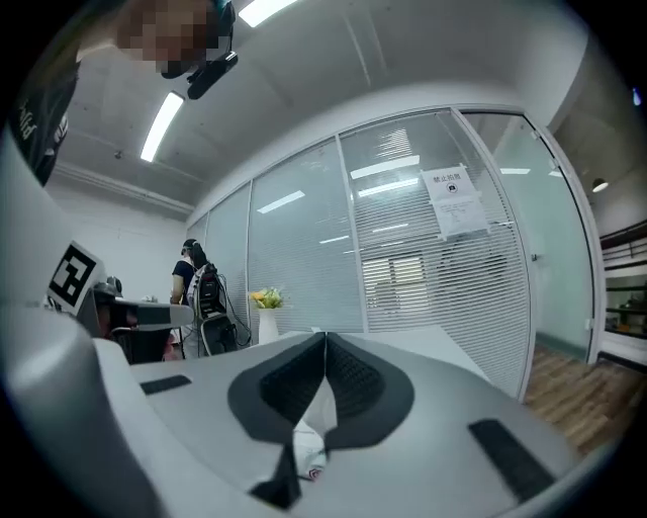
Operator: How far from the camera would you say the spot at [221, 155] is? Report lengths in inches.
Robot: About 92 in.
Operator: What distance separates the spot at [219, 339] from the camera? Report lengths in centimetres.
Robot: About 110 cm.
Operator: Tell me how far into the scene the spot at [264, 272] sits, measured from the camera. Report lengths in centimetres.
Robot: About 131 cm.
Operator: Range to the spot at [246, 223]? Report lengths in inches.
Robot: About 61 in.
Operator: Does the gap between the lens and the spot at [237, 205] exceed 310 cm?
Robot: No.
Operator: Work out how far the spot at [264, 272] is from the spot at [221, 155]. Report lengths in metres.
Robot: About 2.84 m.
